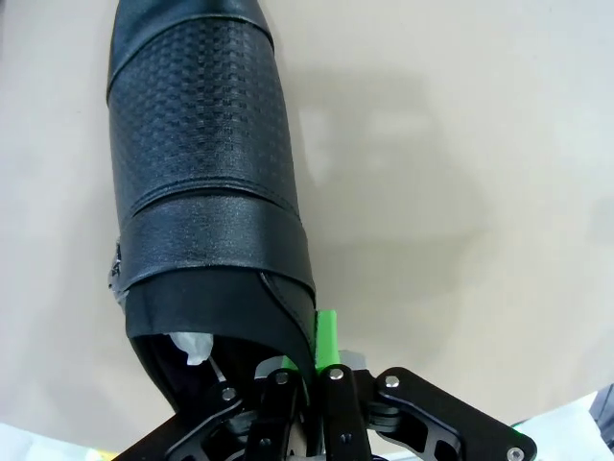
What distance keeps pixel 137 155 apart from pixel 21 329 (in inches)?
8.83

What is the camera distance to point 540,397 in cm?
24.0

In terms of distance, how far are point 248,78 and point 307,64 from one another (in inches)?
2.04

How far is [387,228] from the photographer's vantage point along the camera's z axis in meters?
0.19

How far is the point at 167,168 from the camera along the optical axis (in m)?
0.10

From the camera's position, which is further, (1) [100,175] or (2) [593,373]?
(2) [593,373]

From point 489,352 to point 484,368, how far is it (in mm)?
15

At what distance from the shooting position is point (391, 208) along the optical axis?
7.19 inches

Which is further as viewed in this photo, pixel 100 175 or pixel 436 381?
pixel 436 381

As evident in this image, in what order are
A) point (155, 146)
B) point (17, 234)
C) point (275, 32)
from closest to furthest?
point (155, 146) < point (275, 32) < point (17, 234)

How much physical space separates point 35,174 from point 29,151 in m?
0.02

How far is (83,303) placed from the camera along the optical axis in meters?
0.20

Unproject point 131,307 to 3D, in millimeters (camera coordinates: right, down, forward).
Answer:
(-54, 22, 95)

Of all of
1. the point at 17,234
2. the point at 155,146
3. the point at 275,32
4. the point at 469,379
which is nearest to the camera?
the point at 155,146

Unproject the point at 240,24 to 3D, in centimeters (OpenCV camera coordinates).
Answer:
(-2.8, -8.5, 12.0)

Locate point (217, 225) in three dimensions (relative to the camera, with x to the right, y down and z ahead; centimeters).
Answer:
(-2.7, -0.3, 10.0)

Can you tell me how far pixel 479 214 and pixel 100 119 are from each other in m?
0.22

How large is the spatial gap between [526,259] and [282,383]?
17.9 centimetres

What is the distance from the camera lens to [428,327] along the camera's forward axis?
20.8 cm

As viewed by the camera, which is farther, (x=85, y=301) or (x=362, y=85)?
(x=85, y=301)

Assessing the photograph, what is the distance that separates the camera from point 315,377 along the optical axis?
0.11 m

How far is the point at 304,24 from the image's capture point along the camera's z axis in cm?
15.1

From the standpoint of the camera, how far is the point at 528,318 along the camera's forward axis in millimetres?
210
